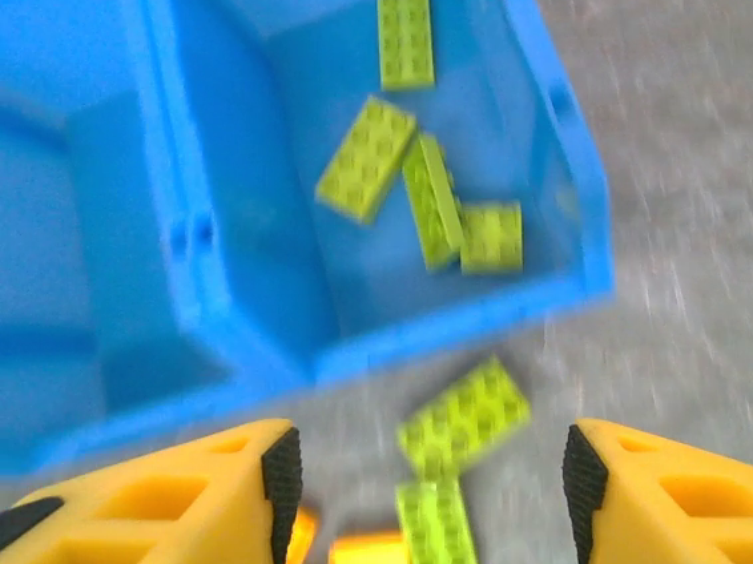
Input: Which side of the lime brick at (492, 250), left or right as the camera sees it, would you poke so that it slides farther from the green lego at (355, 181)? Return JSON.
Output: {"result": "left"}
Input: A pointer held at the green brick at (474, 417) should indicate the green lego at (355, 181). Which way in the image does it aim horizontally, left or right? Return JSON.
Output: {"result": "left"}
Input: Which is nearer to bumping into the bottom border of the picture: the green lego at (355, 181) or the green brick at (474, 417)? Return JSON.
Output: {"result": "the green brick"}
